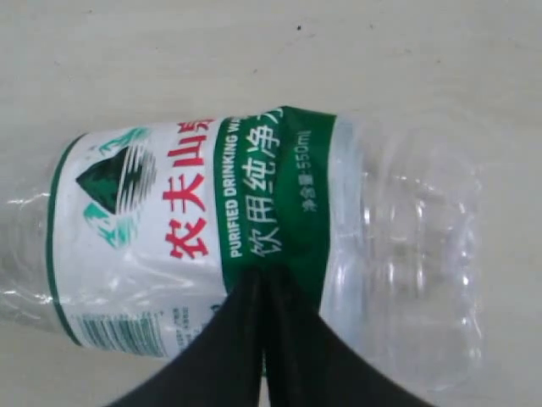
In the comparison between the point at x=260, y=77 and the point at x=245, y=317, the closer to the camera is the point at x=245, y=317.
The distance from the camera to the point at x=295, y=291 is 10 cm.
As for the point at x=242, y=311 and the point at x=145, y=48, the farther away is the point at x=145, y=48.
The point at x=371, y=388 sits 6 cm from the camera.
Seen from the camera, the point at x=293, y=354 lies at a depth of 7 cm.
